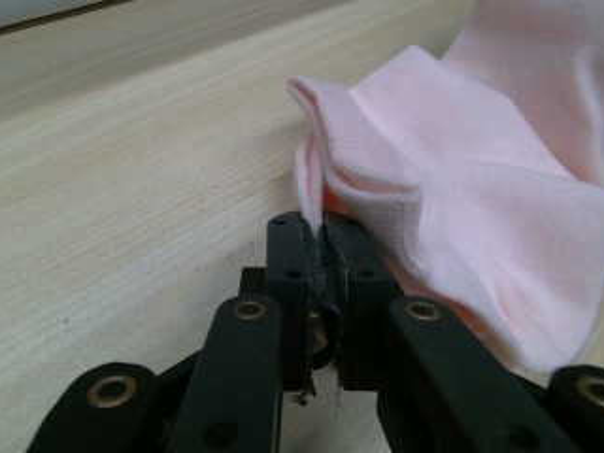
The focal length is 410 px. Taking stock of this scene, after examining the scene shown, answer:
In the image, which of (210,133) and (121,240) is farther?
(210,133)

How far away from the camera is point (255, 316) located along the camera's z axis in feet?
0.22

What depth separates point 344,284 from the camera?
7.9 centimetres

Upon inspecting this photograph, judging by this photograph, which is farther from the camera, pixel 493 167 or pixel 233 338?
pixel 493 167

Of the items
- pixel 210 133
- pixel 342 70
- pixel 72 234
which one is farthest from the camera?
pixel 342 70

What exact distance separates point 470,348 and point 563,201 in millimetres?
68

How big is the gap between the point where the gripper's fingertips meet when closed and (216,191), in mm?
37

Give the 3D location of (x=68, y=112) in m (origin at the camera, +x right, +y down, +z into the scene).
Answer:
(-0.078, -0.039, 0.133)

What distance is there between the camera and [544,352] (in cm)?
9.5

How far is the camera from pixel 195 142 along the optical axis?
136 mm

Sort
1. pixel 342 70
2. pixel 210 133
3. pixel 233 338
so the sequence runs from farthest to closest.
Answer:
pixel 342 70, pixel 210 133, pixel 233 338

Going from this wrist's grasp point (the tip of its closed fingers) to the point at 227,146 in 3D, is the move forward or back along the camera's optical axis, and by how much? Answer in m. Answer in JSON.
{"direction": "forward", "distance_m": 0.024}

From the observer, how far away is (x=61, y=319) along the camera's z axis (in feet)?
0.32

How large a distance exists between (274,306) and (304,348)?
0.037 feet

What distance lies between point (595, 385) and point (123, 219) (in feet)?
0.36

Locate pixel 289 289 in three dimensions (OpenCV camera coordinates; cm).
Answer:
(-0.2, 1.1, 7.3)

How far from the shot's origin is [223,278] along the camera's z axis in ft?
0.37

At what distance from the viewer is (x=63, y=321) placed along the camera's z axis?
9.8cm

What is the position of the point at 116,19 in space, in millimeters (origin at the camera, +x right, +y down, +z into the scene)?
(-76, -84, 161)

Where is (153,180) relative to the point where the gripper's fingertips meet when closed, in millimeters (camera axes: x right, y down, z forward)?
(-48, -22, 11)

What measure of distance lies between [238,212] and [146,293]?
0.04 meters

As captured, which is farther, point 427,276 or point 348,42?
point 348,42

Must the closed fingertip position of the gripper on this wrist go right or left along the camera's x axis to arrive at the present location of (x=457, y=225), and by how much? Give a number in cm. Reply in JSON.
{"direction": "right", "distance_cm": 3.7}

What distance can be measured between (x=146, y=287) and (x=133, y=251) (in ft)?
0.04

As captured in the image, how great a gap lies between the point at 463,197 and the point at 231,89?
0.301 feet

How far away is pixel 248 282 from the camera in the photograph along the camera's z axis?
3.26 inches

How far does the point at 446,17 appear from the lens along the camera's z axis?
0.21 metres
